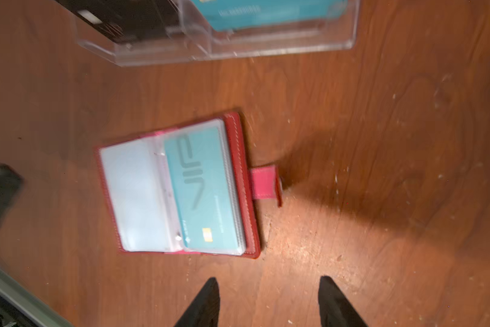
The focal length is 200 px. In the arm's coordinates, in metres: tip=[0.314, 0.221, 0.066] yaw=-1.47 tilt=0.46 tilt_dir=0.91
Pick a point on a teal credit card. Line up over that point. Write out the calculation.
Teal credit card: at (196, 145)
Spot straight below the gripper: (294, 234)
Error right in the image ≈ -0.072 m
Error up in the image ≈ 0.060 m
Image right, in the arm's axes = (cos(yaw), sin(yaw)) = (cos(-1.47), sin(-1.47)) = (0.101, -0.995)
Image up, in the arm's axes = (-sin(yaw), cos(yaw)) = (0.995, 0.101)
Move = error right · image right + error up · image up = -0.072 · (0.101, -0.995) + 0.060 · (0.995, 0.101) = (0.052, 0.078) m
New position = tip + move = (0.314, 0.221) + (0.052, 0.078) = (0.366, 0.299) m
Length of the move = √(0.052² + 0.078²) = 0.094 m
Lined up already (within 0.02 m)? 0.094 ≥ 0.02, so no
